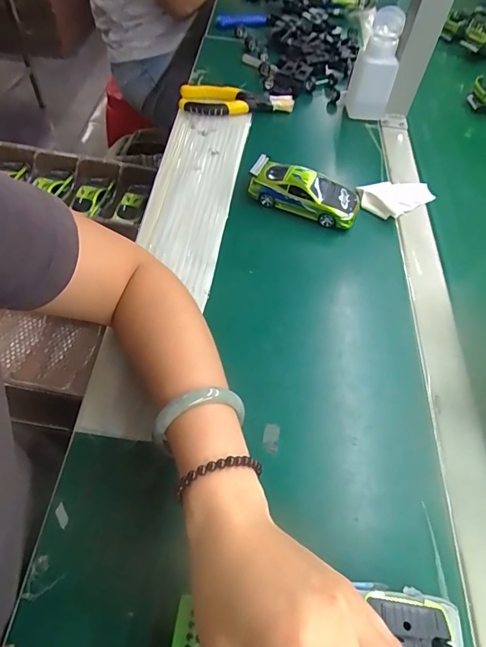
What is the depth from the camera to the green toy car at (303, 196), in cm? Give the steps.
Edges: (249, 174), (357, 212)
Real size across the line of sight ≈ 13.9 cm
Size in the image = sqrt((357 - 249)^2 + (212 - 174)^2) = 114 px
Focal length ≈ 410 px
Distance from the camera = focal length * real size / size in the image = 410 * 13.9 / 114 = 50.0 cm
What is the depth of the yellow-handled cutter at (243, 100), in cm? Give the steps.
Edges: (180, 97), (293, 106)
Real size across the line of sight ≈ 17.1 cm
Size in the image = sqrt((293 - 180)^2 + (106 - 97)^2) = 113 px
Distance from the camera = focal length * real size / size in the image = 410 * 17.1 / 113 = 62.0 cm
